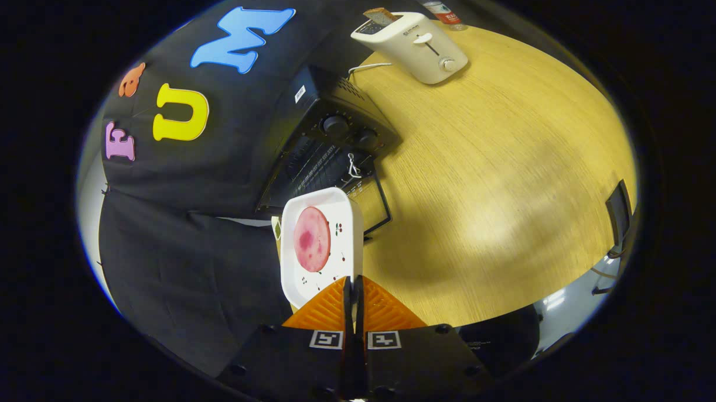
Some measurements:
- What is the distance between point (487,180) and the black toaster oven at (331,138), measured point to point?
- 234 mm.
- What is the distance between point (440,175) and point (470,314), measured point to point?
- 244 mm.
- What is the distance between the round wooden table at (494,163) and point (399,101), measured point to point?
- 266 mm.
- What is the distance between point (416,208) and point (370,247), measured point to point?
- 134 mm.
